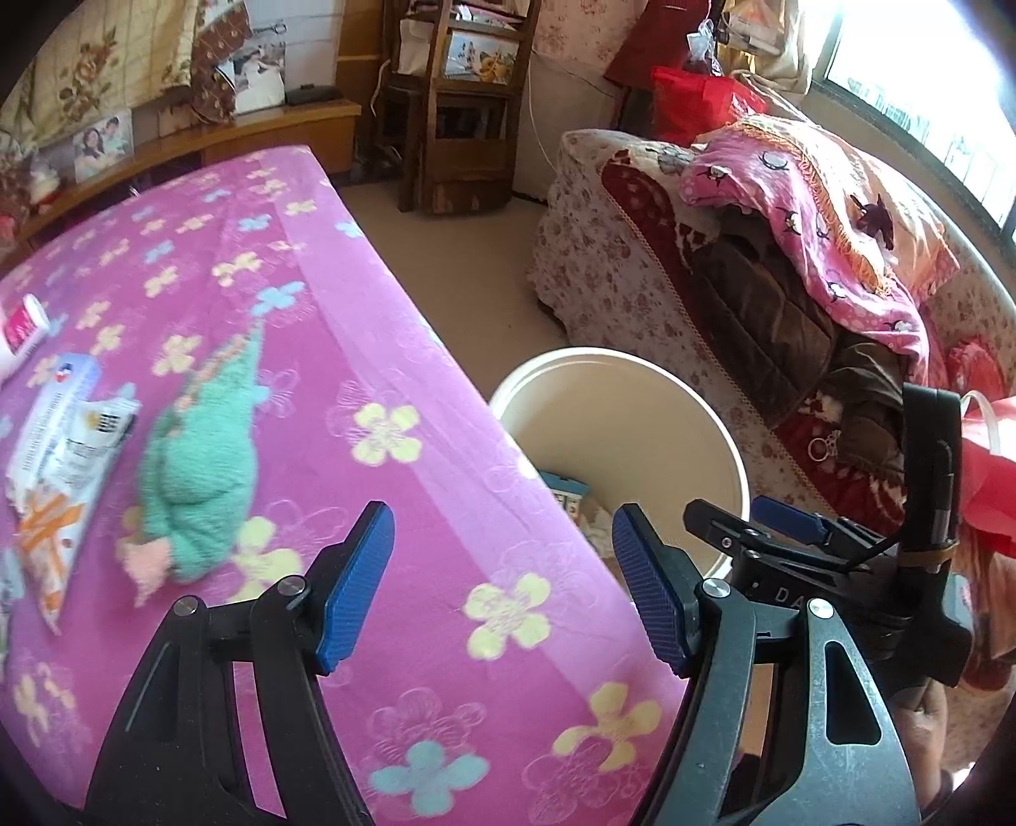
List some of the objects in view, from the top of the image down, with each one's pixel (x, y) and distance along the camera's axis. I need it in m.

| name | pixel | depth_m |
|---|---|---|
| floral sofa | [616, 234] | 0.674 |
| white trash bin | [618, 424] | 0.458 |
| green cloth | [198, 470] | 0.113 |
| pink blanket | [498, 673] | 0.136 |

